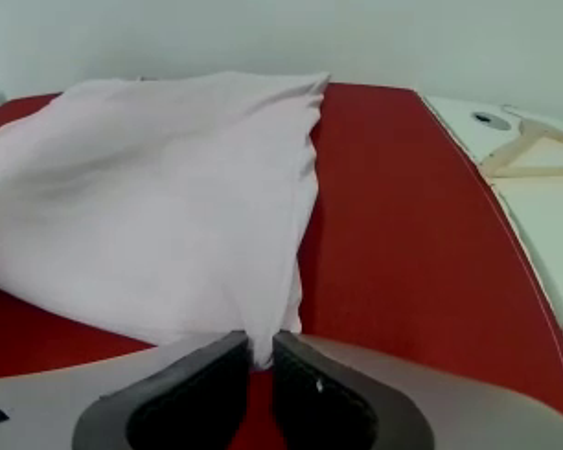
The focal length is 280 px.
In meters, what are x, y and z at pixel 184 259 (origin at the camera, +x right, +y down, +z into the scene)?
(-0.051, 0.019, 0.143)

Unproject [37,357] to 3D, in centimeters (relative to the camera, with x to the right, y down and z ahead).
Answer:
(-13.5, 7.9, 11.8)

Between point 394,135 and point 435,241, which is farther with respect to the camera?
point 394,135

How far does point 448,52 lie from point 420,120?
0.659ft

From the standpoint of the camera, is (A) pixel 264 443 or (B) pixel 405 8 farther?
(B) pixel 405 8

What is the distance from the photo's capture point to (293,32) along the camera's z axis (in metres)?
0.438

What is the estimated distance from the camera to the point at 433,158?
0.274 m

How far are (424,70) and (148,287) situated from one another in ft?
1.804

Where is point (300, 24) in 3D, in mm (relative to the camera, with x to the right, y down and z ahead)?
(41, -358, 427)

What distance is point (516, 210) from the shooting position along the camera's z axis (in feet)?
0.700

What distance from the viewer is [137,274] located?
0.446 feet

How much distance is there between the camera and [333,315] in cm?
15.2

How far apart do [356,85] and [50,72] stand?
0.792 meters

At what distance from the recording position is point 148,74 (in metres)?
0.530

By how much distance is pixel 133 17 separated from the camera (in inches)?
17.49

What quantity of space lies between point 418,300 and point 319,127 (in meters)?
0.241

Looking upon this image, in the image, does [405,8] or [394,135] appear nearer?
[394,135]

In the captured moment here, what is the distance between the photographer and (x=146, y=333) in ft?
0.400

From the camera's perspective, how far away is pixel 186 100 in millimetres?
309

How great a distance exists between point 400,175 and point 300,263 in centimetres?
14.3

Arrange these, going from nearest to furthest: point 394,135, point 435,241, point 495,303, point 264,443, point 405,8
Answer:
point 264,443 < point 495,303 < point 435,241 < point 394,135 < point 405,8

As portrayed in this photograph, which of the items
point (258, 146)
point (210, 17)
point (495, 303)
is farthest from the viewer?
point (210, 17)

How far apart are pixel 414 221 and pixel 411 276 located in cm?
5.5
